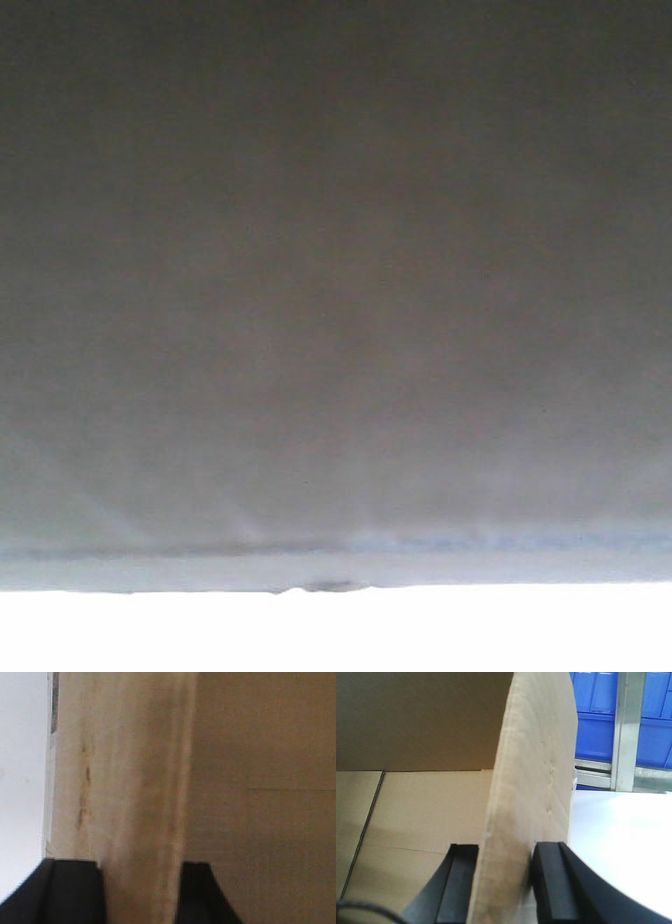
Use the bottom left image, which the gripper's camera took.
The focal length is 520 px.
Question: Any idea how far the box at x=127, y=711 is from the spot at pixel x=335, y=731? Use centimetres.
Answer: 31.4 centimetres.

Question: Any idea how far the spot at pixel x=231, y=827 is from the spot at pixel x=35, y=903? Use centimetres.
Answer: 27.0 centimetres.

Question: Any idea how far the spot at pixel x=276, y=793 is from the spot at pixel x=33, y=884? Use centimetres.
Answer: 28.4 centimetres.

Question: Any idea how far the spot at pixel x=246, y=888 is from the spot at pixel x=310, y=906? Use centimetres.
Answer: 5.0 centimetres.

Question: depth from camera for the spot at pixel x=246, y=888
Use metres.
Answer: 0.350 metres.

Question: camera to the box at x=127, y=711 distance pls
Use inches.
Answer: 3.7 inches.

